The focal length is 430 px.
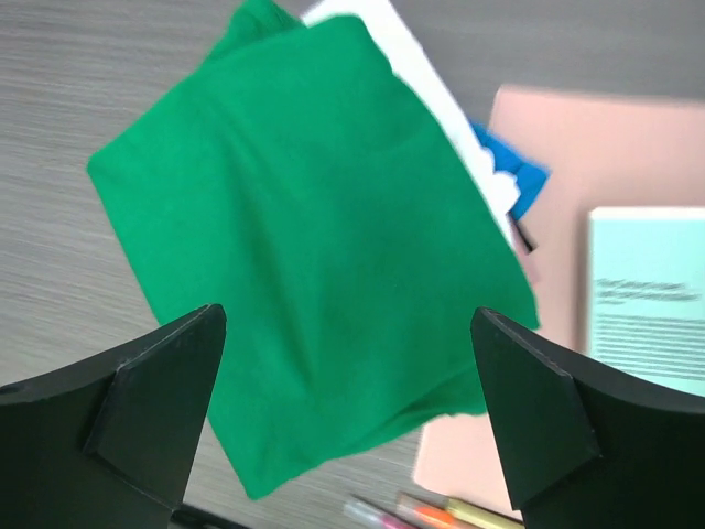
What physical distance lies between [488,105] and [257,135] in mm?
186

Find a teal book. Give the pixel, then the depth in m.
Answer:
(644,287), 0.265 m

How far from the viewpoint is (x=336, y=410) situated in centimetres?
23.4

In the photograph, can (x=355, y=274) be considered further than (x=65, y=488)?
Yes

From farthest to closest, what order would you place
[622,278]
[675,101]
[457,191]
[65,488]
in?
1. [675,101]
2. [622,278]
3. [457,191]
4. [65,488]

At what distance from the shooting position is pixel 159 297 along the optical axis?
0.843 ft

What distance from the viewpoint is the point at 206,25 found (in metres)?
0.384

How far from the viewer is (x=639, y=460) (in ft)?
0.206

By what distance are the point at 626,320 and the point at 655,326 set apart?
0.016 metres

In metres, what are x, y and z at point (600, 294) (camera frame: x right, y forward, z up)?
(0.157, 0.272, -0.020)

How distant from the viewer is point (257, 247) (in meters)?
0.242

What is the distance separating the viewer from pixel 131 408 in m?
0.088

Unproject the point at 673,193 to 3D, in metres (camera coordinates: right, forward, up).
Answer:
(0.216, 0.288, 0.048)

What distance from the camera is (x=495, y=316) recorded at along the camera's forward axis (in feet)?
0.431

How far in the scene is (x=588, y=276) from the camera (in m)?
0.280

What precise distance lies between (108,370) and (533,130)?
315mm

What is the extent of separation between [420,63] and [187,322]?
0.221m

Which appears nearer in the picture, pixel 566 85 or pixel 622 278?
pixel 622 278

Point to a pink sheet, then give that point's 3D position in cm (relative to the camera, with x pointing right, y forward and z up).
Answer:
(540, 143), at (13.6, 31.3, 8.8)
